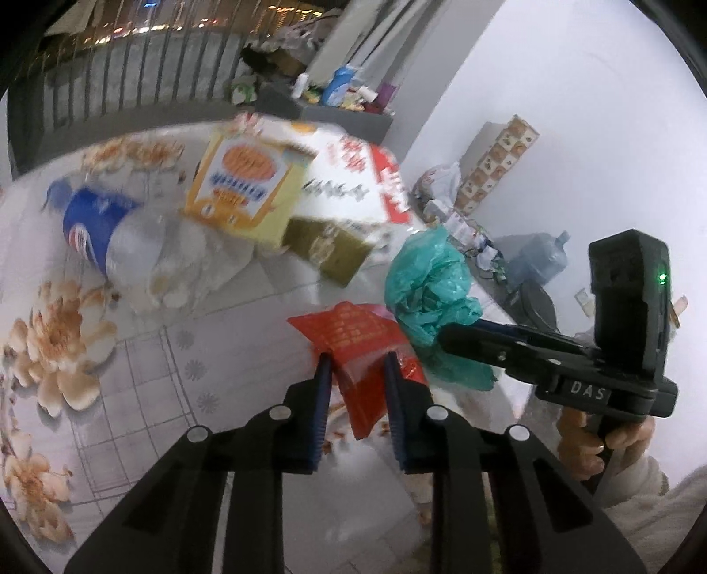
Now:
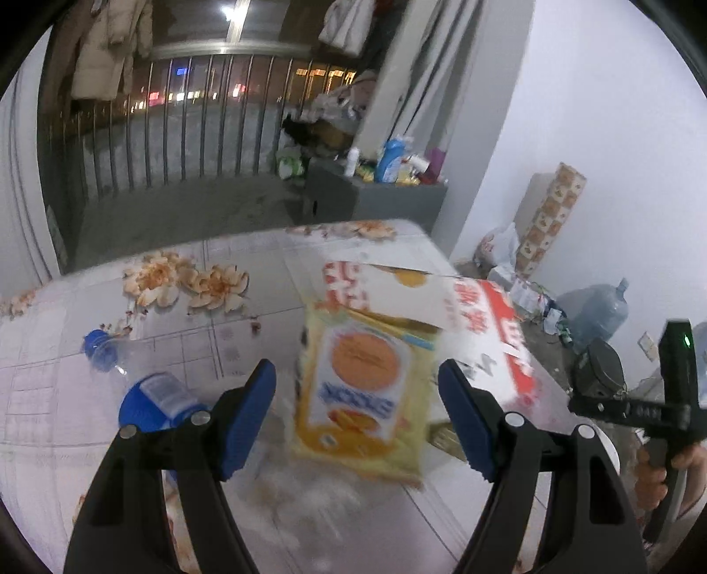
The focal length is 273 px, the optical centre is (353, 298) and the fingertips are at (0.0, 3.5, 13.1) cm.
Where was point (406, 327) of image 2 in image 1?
[286, 149]
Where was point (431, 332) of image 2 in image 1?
[307, 156]
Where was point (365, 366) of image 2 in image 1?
[247, 166]
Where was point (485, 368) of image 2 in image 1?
[356, 196]
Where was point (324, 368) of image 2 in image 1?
[215, 163]
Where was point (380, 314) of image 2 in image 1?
[267, 138]
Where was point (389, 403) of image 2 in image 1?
[256, 187]
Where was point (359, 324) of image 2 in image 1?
[249, 141]
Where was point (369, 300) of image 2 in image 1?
[262, 132]
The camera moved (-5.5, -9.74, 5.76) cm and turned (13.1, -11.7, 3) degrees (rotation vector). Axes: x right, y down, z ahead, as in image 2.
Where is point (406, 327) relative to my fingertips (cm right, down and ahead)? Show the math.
Same point in image 1: (286, 149)
Lens distortion: too large to triangulate
Depth ≈ 17.4 cm
Right of the camera = (x − centre x) × depth ÷ focal length = (406 − 353) × 17.4 ÷ 273 = 3.4 cm
Down from the camera = (y − centre y) × depth ÷ focal length = (327 − 298) × 17.4 ÷ 273 = 1.8 cm
From the fingertips = (right, down, depth) − fingertips = (3.4, 1.8, 17.4) − (0.0, 3.5, 13.1) = (3.4, -1.7, 4.3) cm
Between the fingers? no
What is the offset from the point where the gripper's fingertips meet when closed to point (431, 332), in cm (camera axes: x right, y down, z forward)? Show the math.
Same point in image 1: (307, 156)
Lens distortion: too large to triangulate
Depth ≈ 17.8 cm
Right of the camera = (x − centre x) × depth ÷ focal length = (431 − 353) × 17.8 ÷ 273 = 5.1 cm
Down from the camera = (y − centre y) × depth ÷ focal length = (332 − 298) × 17.8 ÷ 273 = 2.2 cm
From the fingertips = (right, down, depth) − fingertips = (5.1, 2.2, 17.8) − (0.0, 3.5, 13.1) = (5.1, -1.3, 4.7) cm
Between the fingers? no
